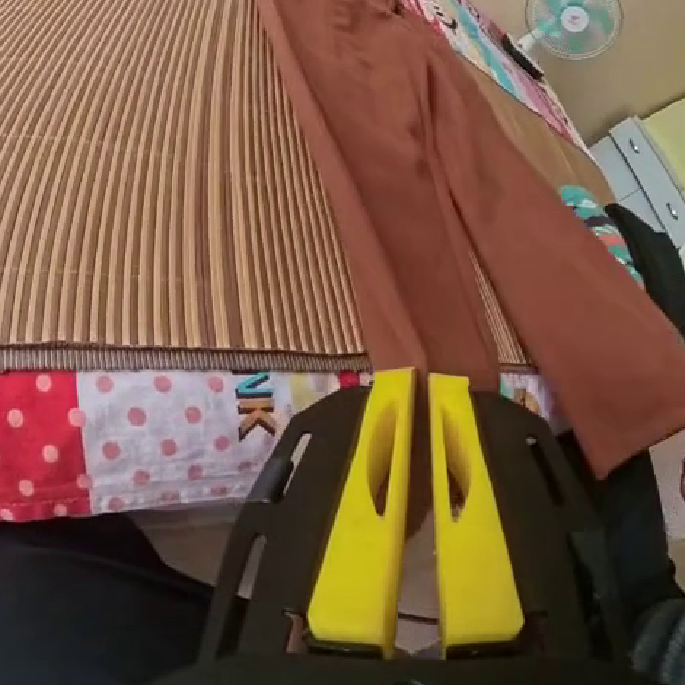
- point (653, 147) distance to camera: 74.4 inches.
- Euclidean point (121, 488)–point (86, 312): 4.3 inches.
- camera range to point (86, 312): 9.2 inches.
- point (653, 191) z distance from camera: 74.8 inches.
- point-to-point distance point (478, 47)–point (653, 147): 65.0 inches.
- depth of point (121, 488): 9.2 inches.
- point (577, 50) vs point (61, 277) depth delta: 43.0 inches.
